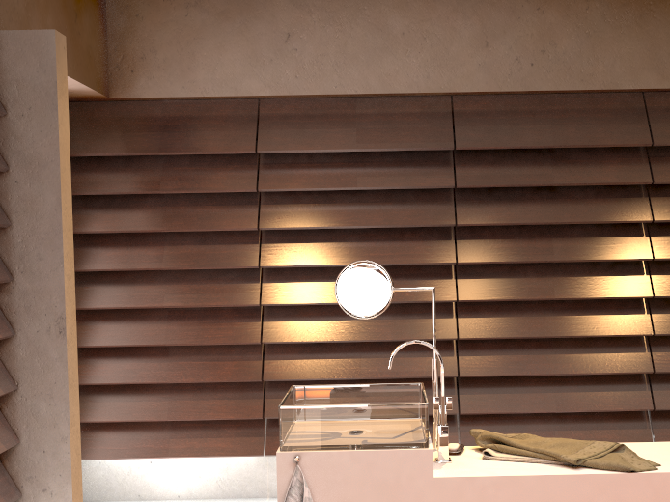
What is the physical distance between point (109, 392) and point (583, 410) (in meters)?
2.40

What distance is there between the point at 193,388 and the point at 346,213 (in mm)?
1181

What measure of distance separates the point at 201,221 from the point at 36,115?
4.49 feet

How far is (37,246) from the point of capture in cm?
304

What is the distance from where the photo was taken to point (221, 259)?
4.32 m

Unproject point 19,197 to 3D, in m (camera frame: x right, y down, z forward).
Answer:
(-1.08, -0.18, 3.04)

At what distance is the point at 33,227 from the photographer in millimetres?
3042

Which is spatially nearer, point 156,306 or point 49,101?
point 49,101

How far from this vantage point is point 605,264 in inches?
168

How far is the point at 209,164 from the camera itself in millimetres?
4372

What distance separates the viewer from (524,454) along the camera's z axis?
2.43 m

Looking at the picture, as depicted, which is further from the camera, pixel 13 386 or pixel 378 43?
pixel 378 43

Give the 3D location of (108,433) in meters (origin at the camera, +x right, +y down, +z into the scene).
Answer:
(-1.15, 0.93, 4.40)

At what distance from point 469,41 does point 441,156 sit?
593mm

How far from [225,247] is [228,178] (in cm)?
35

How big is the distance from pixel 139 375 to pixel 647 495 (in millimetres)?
2771

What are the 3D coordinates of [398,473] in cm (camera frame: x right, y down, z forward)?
(17, 60, 230)

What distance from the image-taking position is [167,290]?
14.3 feet

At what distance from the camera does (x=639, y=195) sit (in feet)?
13.9

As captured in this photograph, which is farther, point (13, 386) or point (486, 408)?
point (486, 408)

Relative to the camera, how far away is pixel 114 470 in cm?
452
